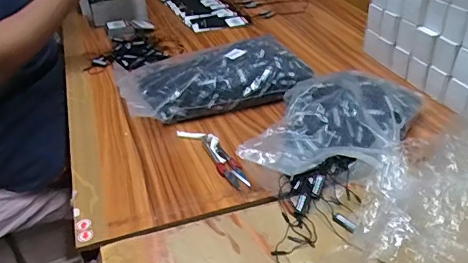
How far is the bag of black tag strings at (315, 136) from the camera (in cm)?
51.8
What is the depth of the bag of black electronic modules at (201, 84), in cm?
66.5
